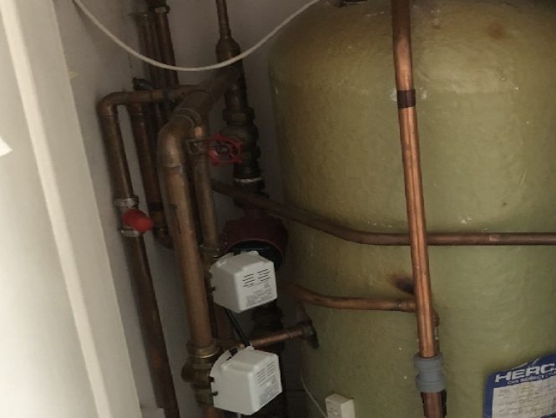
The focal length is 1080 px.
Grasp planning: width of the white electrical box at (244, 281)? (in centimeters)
The true width of the white electrical box at (244, 281) is 8 cm.
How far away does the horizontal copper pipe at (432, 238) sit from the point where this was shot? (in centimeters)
The estimated depth of the horizontal copper pipe at (432, 238) from the camera is 136 cm.
